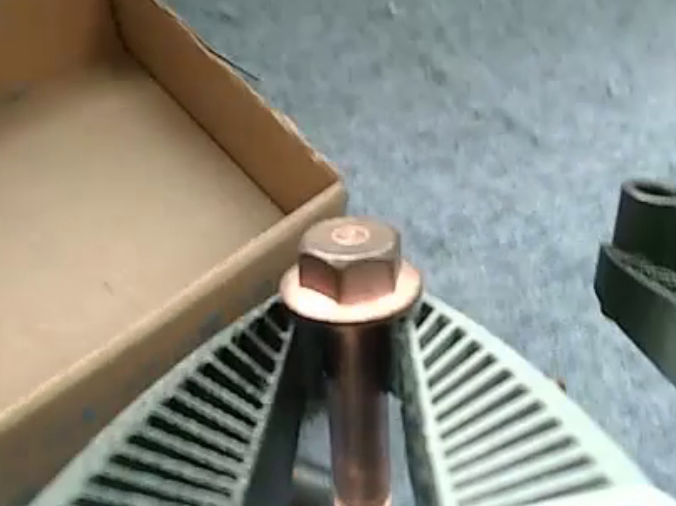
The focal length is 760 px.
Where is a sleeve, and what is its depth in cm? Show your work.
Location: (656, 212)
Endpoints: (650, 259), (663, 184)
Span in the image = sqrt((663 - 650)^2 + (259 - 184)^2) = 76 px
Physical span: about 1.9 cm
Depth = focal length * physical span / span in the image = 760 * 1.9 / 76 = 19.0 cm
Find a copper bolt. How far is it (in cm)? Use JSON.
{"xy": [352, 288], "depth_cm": 11.7}
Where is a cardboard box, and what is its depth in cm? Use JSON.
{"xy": [44, 222], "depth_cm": 29.4}
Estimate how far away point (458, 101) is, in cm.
35.8
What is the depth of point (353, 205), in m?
0.32
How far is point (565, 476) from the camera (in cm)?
8.6
